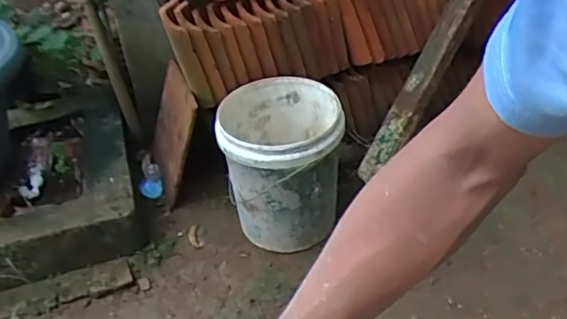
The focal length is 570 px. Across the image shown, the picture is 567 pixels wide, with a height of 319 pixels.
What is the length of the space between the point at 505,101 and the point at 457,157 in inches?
2.46

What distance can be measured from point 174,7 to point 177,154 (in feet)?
1.22

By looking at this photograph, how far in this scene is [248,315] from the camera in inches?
53.63

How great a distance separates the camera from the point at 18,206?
5.085 ft

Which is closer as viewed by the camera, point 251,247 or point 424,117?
point 251,247

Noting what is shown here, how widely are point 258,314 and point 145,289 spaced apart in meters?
0.30

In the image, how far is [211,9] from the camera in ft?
4.62

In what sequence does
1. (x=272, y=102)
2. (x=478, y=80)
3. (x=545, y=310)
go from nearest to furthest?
(x=478, y=80)
(x=545, y=310)
(x=272, y=102)

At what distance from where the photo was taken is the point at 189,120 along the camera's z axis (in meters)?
1.47

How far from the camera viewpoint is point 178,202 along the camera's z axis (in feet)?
5.40

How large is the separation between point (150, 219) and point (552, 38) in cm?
142.3

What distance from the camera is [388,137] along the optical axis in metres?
1.66

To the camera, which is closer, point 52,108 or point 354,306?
point 354,306

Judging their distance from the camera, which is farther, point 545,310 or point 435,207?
point 545,310

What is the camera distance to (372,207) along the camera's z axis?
1.366 feet

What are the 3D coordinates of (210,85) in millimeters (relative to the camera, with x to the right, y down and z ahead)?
(-195, -197, 1522)

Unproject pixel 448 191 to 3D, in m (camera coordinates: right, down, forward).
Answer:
(0.111, 0.022, 0.386)

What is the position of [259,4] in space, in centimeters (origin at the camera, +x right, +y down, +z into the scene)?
(-6.0, -38.7, 142.8)

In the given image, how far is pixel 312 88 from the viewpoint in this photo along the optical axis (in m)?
1.49

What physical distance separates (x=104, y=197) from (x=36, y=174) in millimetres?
231

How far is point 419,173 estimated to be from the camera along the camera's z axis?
39.2cm

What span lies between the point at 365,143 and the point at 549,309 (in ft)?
2.33

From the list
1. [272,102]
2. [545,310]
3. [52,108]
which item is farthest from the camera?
[52,108]
